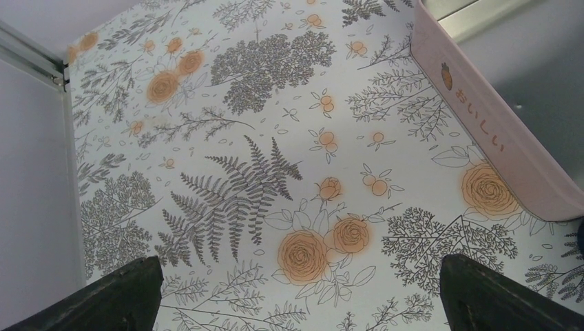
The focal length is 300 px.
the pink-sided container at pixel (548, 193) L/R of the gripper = right
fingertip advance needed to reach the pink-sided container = 3.1 inches
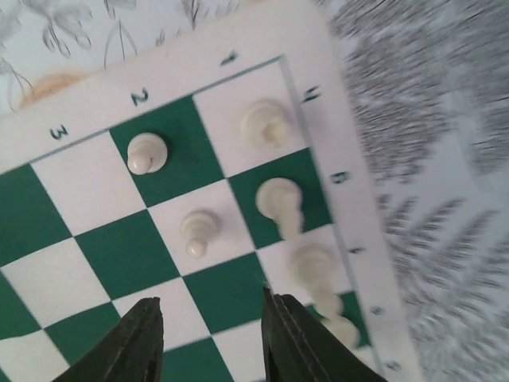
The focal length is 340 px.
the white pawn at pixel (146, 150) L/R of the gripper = left
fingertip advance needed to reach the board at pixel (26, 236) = 2.2 inches
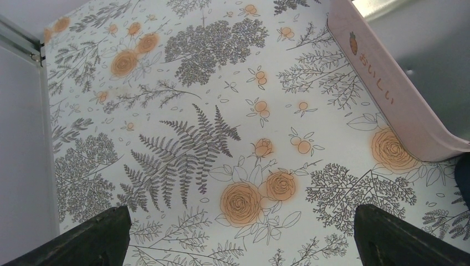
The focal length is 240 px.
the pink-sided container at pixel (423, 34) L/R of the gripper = right
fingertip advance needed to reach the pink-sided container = 7.1 inches
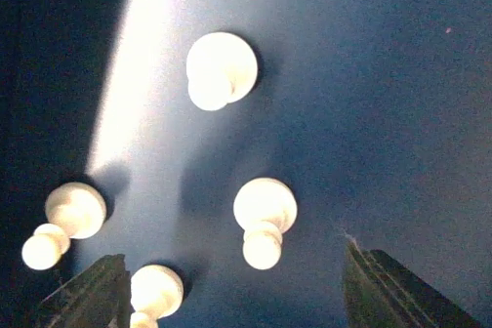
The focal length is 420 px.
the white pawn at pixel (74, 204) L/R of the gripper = left
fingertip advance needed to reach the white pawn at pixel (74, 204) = 0.7 inches
